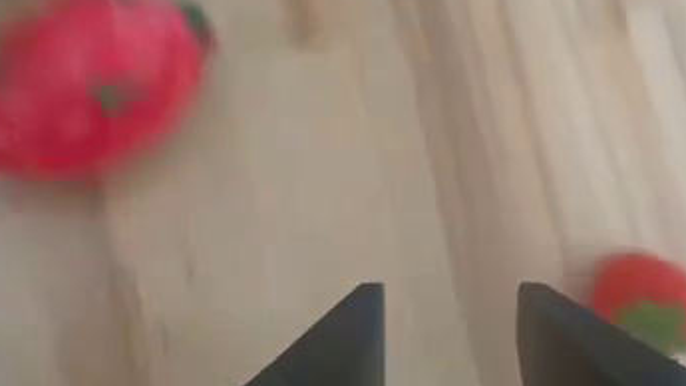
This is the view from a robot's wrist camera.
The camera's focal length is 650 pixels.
[request] Which one is less deep in the scene, the surface at x=639, y=193 or the surface at x=567, y=353?
[reply] surface at x=567, y=353
[request] Which one is less deep in the scene, the surface at x=32, y=8 or the surface at x=637, y=6?
[reply] surface at x=32, y=8
[request] Which one is less deep in the scene, the surface at x=58, y=351 or the surface at x=348, y=379?
[reply] surface at x=348, y=379
